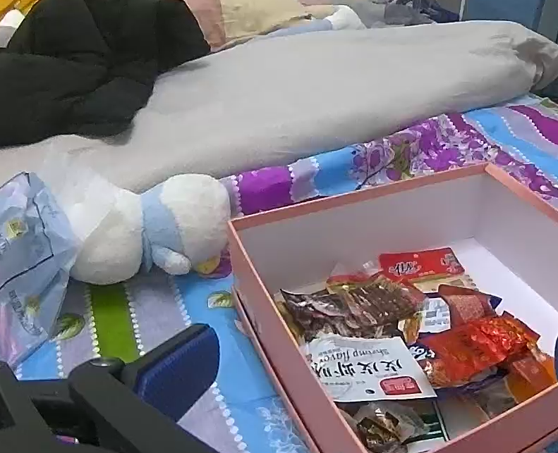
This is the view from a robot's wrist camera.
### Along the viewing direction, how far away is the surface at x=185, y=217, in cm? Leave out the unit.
58.4

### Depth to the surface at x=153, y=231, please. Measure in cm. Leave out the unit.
58.4

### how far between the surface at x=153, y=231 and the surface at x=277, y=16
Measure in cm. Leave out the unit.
87.3

